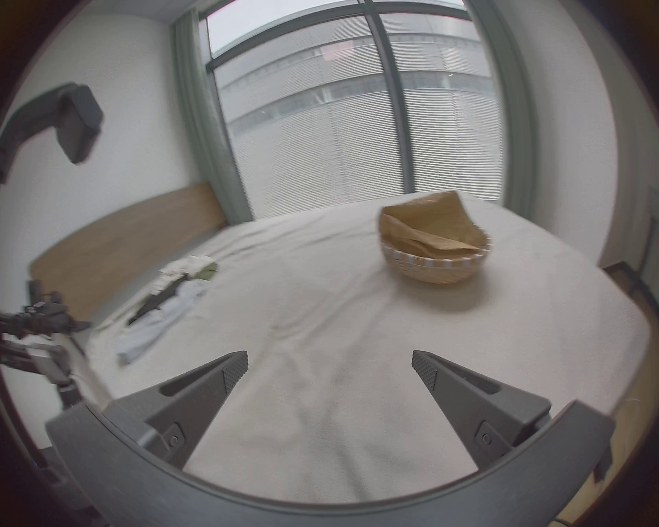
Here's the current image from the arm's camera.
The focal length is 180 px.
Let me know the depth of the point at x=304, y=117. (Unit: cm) 111.6 centimeters, roughly.
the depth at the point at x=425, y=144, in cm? The depth is 102.4 centimeters.
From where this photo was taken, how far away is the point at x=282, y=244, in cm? The camera is 76.3 centimeters from the point at x=282, y=244.
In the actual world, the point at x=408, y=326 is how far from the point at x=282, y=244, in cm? Approximately 62.0 centimeters.
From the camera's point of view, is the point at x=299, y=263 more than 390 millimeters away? yes
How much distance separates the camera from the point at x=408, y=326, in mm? It's 280 millimeters away.
